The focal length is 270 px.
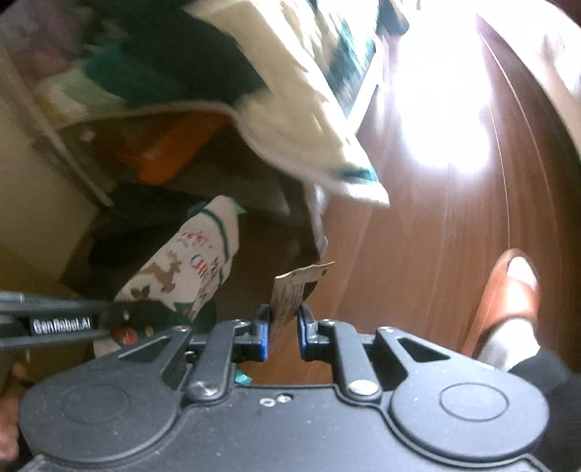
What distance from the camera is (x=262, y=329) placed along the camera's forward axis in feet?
0.327

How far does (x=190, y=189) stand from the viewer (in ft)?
1.508

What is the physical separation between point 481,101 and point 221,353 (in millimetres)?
957

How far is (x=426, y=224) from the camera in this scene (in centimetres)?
44.7

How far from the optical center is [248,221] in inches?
20.66

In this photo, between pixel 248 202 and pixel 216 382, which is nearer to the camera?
pixel 216 382

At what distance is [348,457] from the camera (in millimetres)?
37

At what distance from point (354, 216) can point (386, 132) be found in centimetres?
25.9

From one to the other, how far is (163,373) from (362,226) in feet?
1.479

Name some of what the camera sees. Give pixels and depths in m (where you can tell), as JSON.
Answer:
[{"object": "thin flat wrapper", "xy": [294, 291]}, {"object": "cream cloth", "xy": [309, 120], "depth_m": 0.154}, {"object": "brown slipper", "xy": [508, 294], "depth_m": 0.295}]

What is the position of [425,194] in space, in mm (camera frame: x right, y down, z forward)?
(280, -106, 474)

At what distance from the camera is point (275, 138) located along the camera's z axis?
0.540 feet

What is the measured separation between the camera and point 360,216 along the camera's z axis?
48.0 cm

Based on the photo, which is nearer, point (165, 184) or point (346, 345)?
point (346, 345)

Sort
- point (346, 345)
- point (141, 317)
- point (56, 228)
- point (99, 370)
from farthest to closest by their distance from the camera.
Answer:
point (56, 228) → point (141, 317) → point (346, 345) → point (99, 370)

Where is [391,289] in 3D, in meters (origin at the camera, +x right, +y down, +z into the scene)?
(0.175, 0.069, 0.411)

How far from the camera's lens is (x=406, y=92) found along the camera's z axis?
0.641m

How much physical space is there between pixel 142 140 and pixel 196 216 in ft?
0.978
